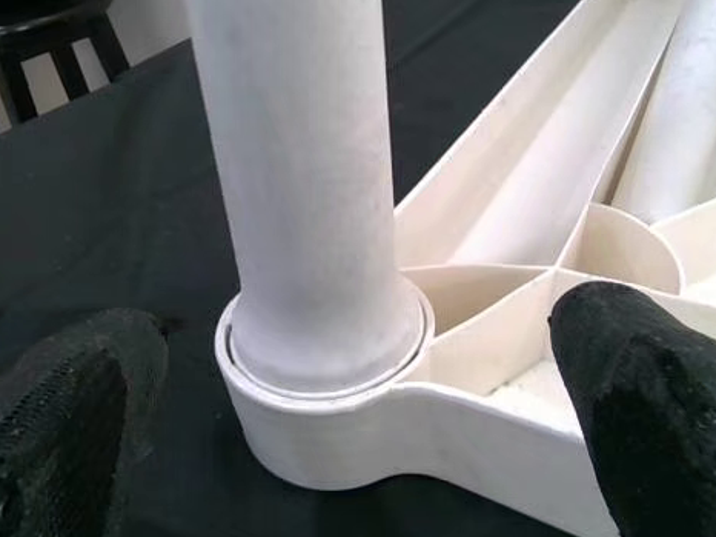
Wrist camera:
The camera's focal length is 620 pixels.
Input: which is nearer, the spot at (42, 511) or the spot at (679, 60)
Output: The spot at (42, 511), by the look of it.
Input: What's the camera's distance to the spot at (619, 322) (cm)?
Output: 9 cm or so.
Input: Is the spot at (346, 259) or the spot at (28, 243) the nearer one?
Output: The spot at (346, 259), by the look of it.
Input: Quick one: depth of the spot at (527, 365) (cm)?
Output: Approximately 17 cm.
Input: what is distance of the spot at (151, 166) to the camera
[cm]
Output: 28 cm or so.
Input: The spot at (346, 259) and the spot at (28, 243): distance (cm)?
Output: They're about 17 cm apart.
